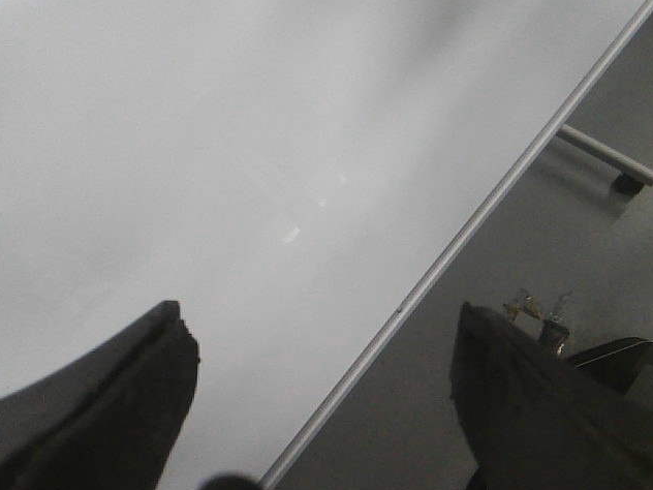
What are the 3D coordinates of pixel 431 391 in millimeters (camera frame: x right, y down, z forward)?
(219, 304, 1075)

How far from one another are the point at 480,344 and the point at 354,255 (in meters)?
0.307

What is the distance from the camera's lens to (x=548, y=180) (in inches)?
46.77

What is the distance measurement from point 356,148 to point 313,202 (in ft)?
0.173

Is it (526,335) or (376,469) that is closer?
(526,335)

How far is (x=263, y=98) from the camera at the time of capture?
0.326 m

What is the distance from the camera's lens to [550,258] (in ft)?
3.695

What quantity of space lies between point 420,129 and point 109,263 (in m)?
0.251

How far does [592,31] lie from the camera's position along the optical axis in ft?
1.592

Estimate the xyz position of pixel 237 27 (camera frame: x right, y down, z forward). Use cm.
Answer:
(-5.4, -13.1, 30.2)

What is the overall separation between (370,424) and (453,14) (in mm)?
877

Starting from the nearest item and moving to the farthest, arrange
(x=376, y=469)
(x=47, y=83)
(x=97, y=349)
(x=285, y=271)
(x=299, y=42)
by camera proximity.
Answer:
1. (x=97, y=349)
2. (x=47, y=83)
3. (x=299, y=42)
4. (x=285, y=271)
5. (x=376, y=469)

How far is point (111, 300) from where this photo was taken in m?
0.311

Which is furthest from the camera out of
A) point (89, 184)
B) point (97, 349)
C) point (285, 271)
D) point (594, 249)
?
point (594, 249)

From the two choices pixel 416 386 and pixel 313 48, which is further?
pixel 416 386

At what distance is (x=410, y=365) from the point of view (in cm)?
109.7

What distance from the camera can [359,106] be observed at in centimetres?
36.7

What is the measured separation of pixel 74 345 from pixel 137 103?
148mm

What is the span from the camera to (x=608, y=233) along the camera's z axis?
112.5 cm

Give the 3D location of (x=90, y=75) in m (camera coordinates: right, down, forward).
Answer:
(-0.125, -0.089, 0.267)

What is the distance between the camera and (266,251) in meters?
0.363

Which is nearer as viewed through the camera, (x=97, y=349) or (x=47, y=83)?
(x=97, y=349)

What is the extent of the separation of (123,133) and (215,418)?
21.6 centimetres
